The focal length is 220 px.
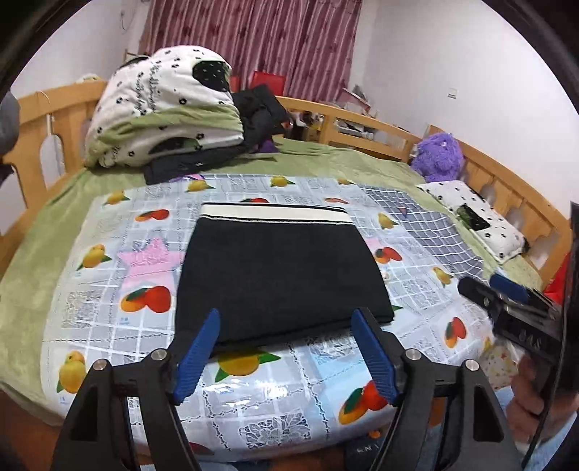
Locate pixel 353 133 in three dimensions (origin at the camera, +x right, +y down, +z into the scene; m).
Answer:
(0.696, -1.214, 1.993)

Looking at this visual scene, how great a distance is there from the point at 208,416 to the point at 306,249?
286 mm

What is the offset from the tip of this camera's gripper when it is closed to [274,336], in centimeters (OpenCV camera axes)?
(-1.3, 6.4, 12.1)

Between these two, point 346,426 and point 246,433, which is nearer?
point 246,433

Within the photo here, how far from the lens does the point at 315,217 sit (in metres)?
0.421

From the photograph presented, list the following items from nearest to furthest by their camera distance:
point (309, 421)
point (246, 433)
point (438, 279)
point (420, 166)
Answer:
1. point (246, 433)
2. point (309, 421)
3. point (438, 279)
4. point (420, 166)

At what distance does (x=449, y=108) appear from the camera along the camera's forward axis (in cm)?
106.7

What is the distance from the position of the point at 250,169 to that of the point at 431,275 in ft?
2.125

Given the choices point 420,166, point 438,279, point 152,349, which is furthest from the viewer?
point 420,166

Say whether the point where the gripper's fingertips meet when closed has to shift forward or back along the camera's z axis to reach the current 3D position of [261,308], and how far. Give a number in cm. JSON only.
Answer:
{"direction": "forward", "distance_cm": 14.1}

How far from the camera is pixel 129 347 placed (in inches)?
8.65

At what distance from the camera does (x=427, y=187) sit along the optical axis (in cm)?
103.9

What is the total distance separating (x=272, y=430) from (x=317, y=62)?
2823 mm

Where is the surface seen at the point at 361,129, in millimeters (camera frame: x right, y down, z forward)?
(810, -1303, 2024)

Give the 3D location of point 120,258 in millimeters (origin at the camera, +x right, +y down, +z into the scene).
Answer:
(-305, 13, 329)

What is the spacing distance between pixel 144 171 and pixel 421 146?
1583 millimetres

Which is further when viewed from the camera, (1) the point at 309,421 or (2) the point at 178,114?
(2) the point at 178,114

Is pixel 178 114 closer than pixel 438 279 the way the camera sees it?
No

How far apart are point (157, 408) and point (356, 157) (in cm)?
130.0

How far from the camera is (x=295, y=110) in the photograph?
179.2 cm

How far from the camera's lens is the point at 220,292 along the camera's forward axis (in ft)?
0.927

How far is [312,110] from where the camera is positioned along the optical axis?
1.023 meters

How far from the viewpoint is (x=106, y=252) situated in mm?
332

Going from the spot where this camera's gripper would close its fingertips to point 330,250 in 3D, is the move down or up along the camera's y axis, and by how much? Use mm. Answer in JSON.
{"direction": "up", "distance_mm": 38}

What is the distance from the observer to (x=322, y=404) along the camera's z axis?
0.222 m

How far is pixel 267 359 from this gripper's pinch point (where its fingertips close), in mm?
164

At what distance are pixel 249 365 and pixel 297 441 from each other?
0.115 meters
